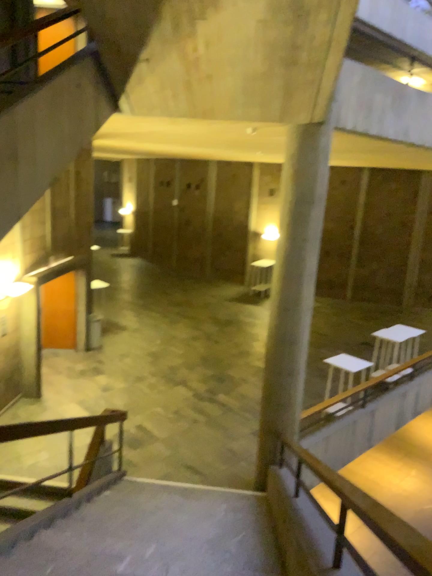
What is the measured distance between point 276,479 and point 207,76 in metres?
3.92

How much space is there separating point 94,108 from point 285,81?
1.89m

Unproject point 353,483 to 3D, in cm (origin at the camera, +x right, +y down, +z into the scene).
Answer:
(60, 88, 210)

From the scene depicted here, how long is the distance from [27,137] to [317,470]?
119 inches

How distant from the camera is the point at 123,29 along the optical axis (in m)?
4.22

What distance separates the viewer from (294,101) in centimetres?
491

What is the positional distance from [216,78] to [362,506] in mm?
4195

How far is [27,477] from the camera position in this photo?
12.4 feet

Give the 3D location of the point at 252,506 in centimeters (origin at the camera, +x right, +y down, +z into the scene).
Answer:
(37, 228, 490)

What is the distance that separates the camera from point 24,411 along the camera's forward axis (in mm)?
4195

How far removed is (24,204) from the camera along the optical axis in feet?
11.9

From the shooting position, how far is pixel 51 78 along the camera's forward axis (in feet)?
12.9

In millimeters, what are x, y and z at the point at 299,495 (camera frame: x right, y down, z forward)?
(623, 1580, 3574)

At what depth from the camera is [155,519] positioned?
14.0 feet

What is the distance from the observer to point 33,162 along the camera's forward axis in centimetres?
371

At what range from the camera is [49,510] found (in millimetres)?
3881
